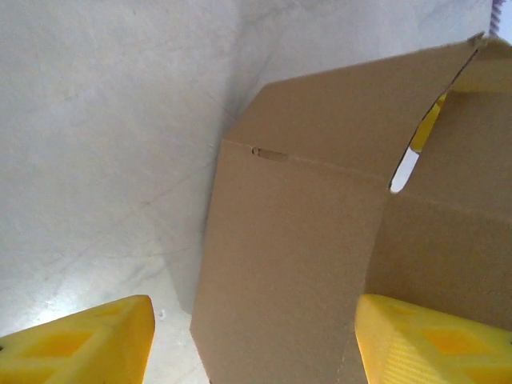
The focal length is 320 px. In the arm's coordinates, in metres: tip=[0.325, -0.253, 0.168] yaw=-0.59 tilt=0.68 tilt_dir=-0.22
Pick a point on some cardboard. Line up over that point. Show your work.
Cardboard: pixel (310, 231)
Where the gripper would land: (117, 208)
Error right in the image ≈ 0.037 m
Error up in the image ≈ 0.013 m, after correcting for the viewing angle (in raw pixels, the point is below the landing spot)
Image right, in the arm's axes = (cos(yaw), sin(yaw)) = (cos(-0.59), sin(-0.59)) = (0.831, -0.556)
Image up, in the arm's axes = (-sin(yaw), cos(yaw)) = (0.556, 0.831)
Move = error right · image right + error up · image up = 0.037 · (0.831, -0.556) + 0.013 · (0.556, 0.831) = (0.038, -0.010) m
New position = tip + move = (0.325, -0.253) + (0.038, -0.010) = (0.363, -0.263) m
Length of the move = √(0.038² + (-0.010)²) = 0.039 m
Lined up before the move (within 0.02 m)? 0.039 ≥ 0.02, so no
